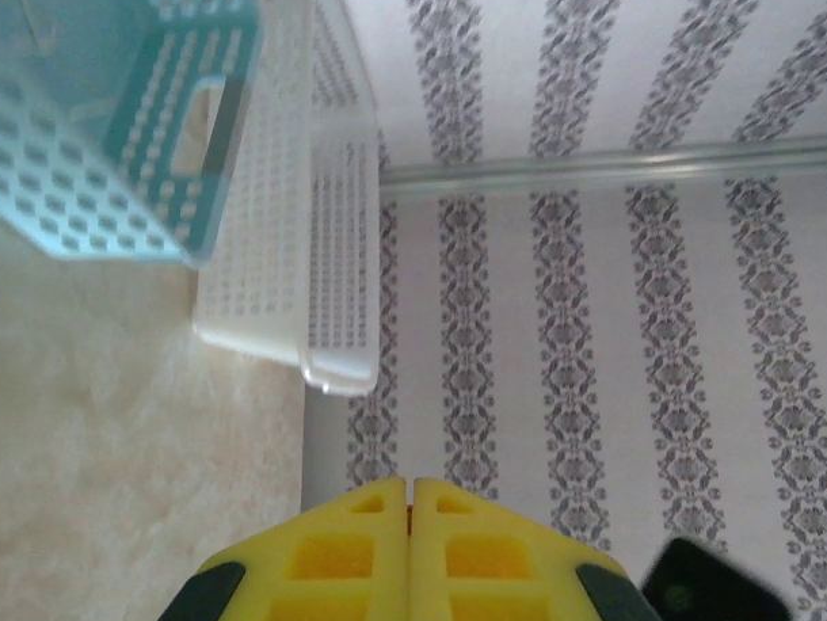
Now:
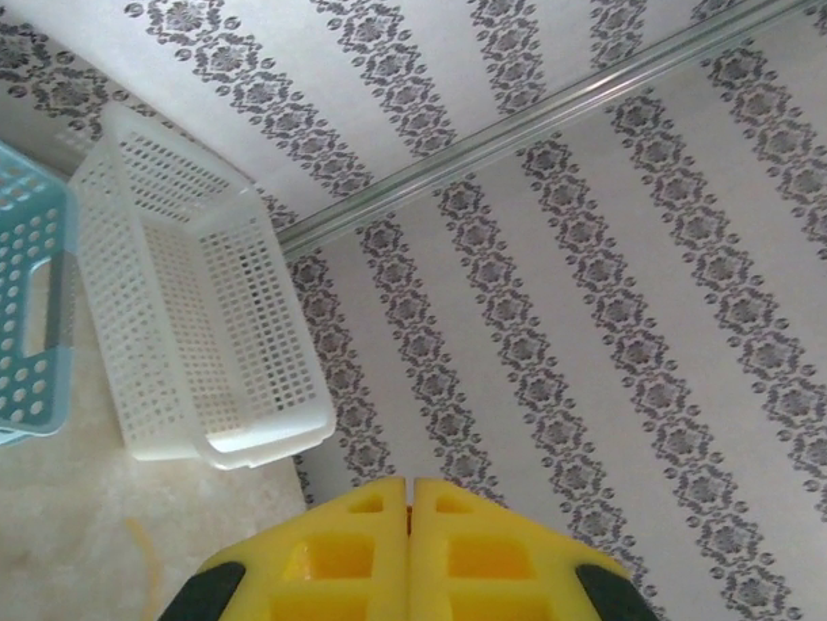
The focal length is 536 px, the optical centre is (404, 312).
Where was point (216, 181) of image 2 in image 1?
[350, 92]
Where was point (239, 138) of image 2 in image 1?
[391, 57]
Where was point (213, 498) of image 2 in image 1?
[241, 409]
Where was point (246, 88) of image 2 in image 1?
[434, 9]
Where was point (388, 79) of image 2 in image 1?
[562, 62]
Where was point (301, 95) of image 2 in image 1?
[477, 40]
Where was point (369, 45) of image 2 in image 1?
[570, 20]
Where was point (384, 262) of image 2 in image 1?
[456, 242]
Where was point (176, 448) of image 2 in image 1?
[261, 340]
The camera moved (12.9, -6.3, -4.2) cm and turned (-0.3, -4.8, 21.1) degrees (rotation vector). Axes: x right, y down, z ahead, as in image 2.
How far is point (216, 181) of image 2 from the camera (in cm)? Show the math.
Same point in image 1: (350, 92)
Lens distortion: small
Corrected for the turn = (350, 92) rotated by (0.3, 4.8, -21.1) degrees = (319, 117)
Shift in x = 319 - 216 = 103 px
Pixels from centre = 319 - 404 = -85 px
Depth = (focal length · move right - pixels from centre · move ahead) / shift = (536 · 12.9 - (-85) · (-4.2)) / 103 = (6914.4 - 357) / 103 = 6557.4 / 103 = 63.7 cm
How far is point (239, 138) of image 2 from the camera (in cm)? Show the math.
Same point in image 1: (391, 57)
Lens distortion: small
Corrected for the turn = (391, 57) rotated by (0.3, 4.8, -21.1) degrees = (344, 69)
Shift in x = 344 - 239 = 105 px
Pixels from centre = 344 - 404 = -60 px
Depth = (focal length · move right - pixels from centre · move ahead) / shift = (536 · 12.9 - (-60) · (-4.2)) / 105 = (6914.4 - 252) / 105 = 6662.4 / 105 = 63.5 cm
